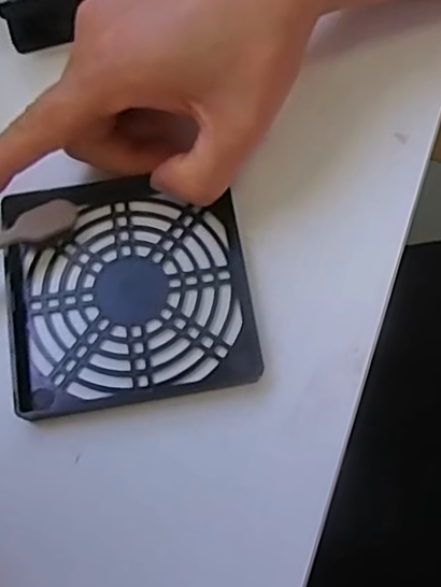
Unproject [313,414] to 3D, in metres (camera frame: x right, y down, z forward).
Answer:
(0.037, 0.049, 0.248)

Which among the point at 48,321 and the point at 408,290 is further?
the point at 408,290

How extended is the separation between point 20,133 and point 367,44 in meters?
0.171

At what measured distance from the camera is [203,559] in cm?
23.3

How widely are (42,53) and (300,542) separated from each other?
0.252 meters

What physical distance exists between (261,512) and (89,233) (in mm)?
137

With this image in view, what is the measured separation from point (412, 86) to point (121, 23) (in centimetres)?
14.8

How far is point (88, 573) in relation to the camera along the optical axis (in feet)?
0.742

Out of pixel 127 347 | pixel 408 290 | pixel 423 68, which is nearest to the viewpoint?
pixel 127 347

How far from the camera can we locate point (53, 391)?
0.823 feet

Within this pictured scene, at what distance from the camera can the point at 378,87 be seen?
303 mm

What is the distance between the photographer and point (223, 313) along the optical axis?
0.263m

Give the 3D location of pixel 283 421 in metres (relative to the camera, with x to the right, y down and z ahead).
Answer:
(0.025, 0.052, 0.248)

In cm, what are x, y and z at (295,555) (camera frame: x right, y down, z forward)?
(2.9, 10.0, 23.4)

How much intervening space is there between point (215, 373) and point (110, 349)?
0.044 meters

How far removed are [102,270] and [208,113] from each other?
3.12 inches

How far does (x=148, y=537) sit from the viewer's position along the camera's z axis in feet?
0.773

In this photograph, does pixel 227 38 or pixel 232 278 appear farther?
pixel 232 278

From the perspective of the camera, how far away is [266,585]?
0.754 ft

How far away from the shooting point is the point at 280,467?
245 millimetres

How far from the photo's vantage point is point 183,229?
0.906 feet

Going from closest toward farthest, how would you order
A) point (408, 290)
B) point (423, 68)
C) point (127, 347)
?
1. point (127, 347)
2. point (423, 68)
3. point (408, 290)

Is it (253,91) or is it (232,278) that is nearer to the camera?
(253,91)
